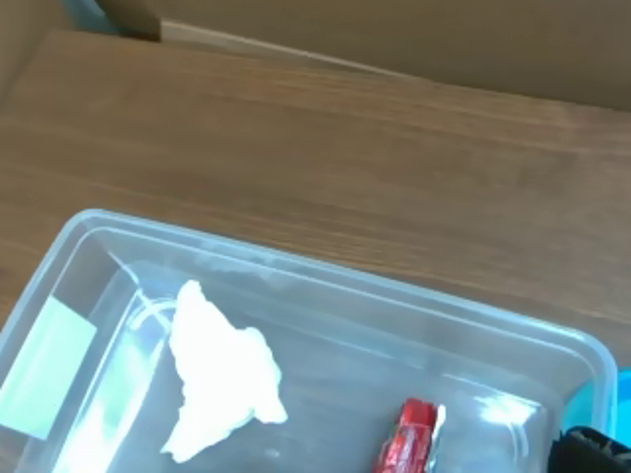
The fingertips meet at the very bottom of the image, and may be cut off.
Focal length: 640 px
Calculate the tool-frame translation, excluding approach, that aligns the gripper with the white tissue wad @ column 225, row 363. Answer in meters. Go 0.012 m to the left and 0.175 m down.
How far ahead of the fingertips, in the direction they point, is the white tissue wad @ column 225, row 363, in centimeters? 24.5 cm forward.
